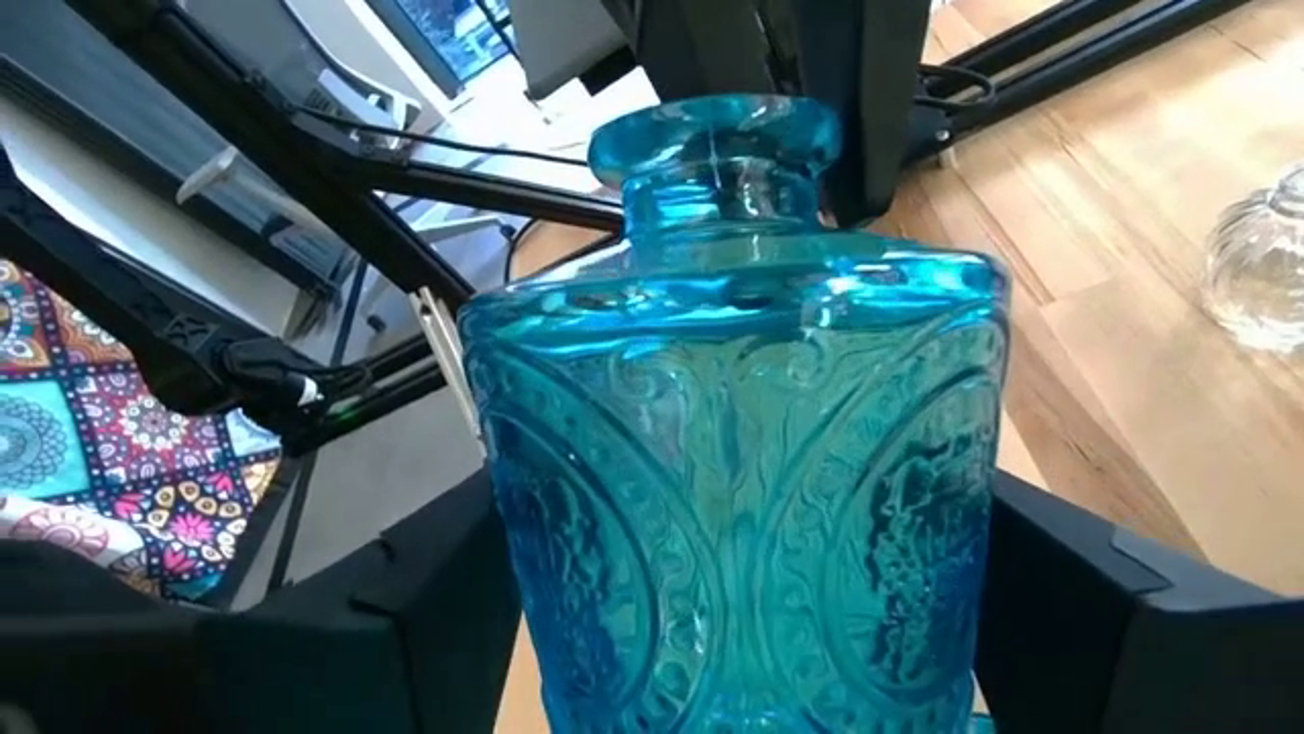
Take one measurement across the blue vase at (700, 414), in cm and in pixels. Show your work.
Physical span ≈ 5.8 cm
Edge pixels: (481, 414), (999, 414)
Span in the image = 999 − 481 = 518 px
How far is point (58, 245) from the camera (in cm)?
54.4
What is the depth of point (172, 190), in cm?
245.6
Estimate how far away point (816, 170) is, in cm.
8.5
